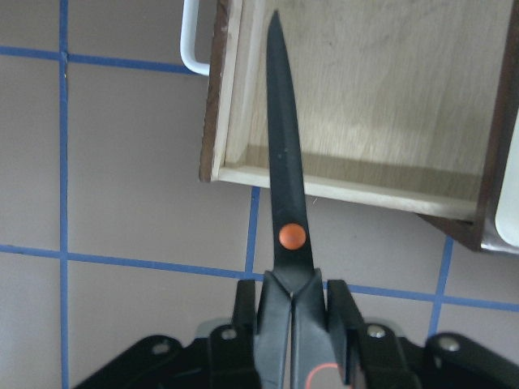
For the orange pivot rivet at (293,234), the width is 1.1 cm.
